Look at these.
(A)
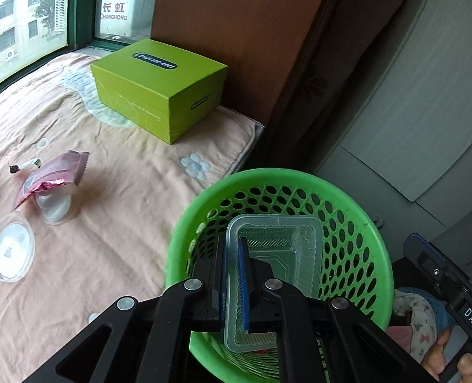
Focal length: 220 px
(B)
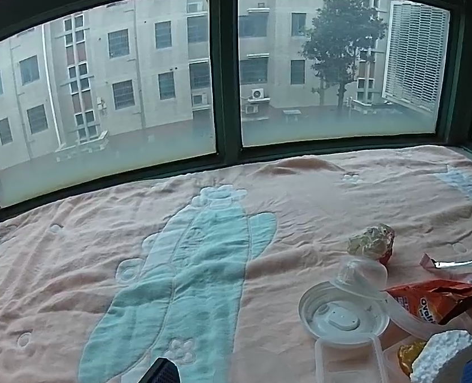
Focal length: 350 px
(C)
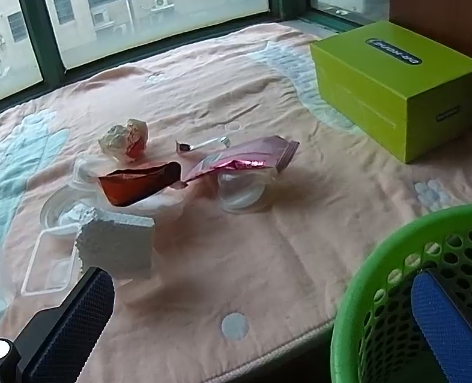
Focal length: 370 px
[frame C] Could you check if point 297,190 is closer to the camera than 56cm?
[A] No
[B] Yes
B
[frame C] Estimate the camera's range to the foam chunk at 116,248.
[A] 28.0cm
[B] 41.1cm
A
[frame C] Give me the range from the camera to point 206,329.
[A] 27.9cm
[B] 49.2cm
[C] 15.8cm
A
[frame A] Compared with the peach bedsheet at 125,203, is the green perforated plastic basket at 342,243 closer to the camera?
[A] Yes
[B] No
B
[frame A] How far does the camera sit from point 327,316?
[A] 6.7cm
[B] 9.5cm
A
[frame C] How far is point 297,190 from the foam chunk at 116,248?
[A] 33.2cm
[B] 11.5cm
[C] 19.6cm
C
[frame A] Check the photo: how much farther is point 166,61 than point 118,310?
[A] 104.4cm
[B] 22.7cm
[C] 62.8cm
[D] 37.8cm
B
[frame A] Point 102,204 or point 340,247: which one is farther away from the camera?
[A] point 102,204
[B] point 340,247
B
